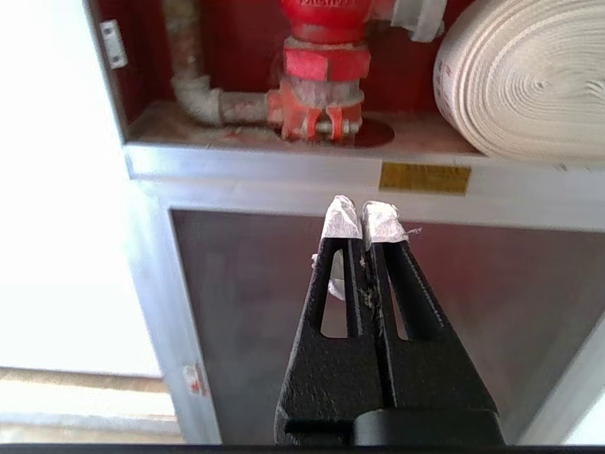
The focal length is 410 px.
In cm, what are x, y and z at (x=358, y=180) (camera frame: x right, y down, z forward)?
(5.8, -4.9, 42.0)

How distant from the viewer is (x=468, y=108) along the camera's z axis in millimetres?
399

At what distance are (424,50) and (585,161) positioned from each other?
226 mm

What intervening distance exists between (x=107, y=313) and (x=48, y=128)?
1.483 feet

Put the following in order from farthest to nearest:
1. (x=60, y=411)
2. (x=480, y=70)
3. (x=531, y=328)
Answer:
(x=60, y=411) > (x=531, y=328) > (x=480, y=70)

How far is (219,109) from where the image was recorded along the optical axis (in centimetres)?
46.7

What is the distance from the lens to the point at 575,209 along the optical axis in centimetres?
41.2

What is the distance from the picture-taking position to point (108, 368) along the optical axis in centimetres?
108.5

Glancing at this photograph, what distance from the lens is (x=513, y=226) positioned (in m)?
0.434

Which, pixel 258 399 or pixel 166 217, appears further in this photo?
pixel 258 399

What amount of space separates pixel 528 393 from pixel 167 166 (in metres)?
0.644

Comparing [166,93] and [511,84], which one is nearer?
[511,84]

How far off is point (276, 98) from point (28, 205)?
0.581 meters

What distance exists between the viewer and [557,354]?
1.866 feet

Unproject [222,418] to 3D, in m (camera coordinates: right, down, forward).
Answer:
(-0.147, 0.350, 0.745)

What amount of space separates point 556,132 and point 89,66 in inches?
18.23

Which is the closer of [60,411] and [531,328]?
[531,328]

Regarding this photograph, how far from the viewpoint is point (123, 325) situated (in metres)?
0.958

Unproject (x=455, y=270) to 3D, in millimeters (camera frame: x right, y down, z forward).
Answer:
(187, 53, 483)

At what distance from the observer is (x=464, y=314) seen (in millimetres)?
531

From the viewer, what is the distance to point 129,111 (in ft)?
1.462

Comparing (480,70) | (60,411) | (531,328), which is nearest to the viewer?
(480,70)

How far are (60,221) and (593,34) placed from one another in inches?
33.98
